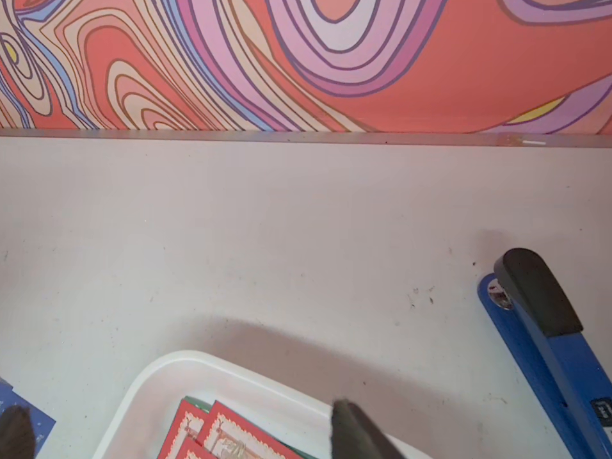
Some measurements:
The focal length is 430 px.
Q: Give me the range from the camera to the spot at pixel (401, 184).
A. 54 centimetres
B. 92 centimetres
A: A
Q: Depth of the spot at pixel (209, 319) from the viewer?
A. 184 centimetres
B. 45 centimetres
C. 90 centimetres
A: B
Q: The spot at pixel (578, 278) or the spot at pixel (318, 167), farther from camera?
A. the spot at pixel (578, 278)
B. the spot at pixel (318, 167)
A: B
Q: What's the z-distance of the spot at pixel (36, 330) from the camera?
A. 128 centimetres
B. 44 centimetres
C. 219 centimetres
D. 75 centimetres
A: B
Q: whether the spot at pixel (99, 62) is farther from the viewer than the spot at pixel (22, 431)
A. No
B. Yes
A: B
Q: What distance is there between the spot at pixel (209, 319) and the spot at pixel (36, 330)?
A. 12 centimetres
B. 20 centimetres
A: B
